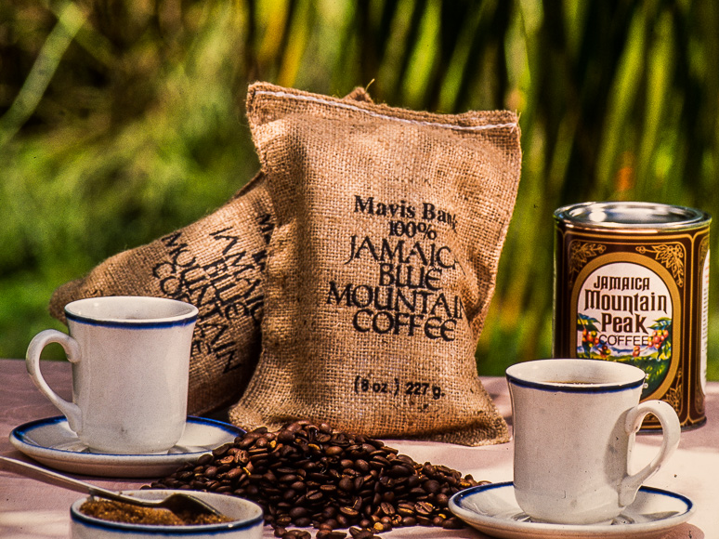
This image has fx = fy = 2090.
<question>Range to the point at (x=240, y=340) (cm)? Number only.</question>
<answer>149.9</answer>
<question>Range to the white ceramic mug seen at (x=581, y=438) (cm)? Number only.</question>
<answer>123.8</answer>
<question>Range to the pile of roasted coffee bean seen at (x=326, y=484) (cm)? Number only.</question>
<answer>129.6</answer>
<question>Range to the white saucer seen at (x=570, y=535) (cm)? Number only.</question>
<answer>122.8</answer>
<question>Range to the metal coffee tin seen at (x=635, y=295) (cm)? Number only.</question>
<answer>143.0</answer>
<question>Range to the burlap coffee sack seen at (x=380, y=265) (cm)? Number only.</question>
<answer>144.2</answer>
